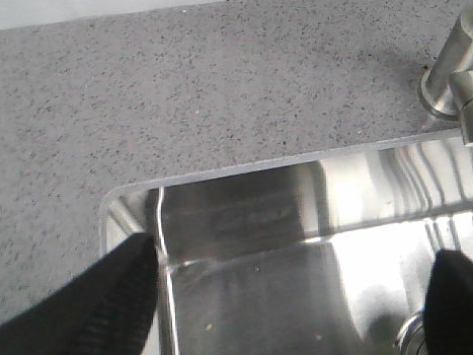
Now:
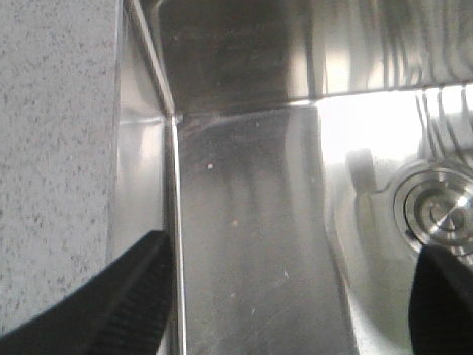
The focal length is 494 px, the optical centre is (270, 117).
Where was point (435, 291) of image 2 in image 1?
on the gripper
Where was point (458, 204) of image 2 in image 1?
out of view
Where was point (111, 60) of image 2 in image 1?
hidden
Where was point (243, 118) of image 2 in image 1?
[243, 261]
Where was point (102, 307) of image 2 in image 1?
on the gripper
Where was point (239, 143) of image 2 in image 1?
[240, 294]
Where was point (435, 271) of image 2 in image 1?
on the gripper
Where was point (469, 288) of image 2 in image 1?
on the gripper
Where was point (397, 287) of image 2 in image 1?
out of view
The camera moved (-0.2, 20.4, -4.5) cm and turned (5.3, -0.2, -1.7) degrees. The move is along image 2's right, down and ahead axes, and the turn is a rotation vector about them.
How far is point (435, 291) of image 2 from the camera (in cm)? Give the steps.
In image 1: it moves with the camera, so can't triangulate
Depth by eye ≈ 9.9 cm
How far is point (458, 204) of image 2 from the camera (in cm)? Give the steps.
In image 1: out of view, so can't triangulate
Depth by eye ≈ 52.7 cm
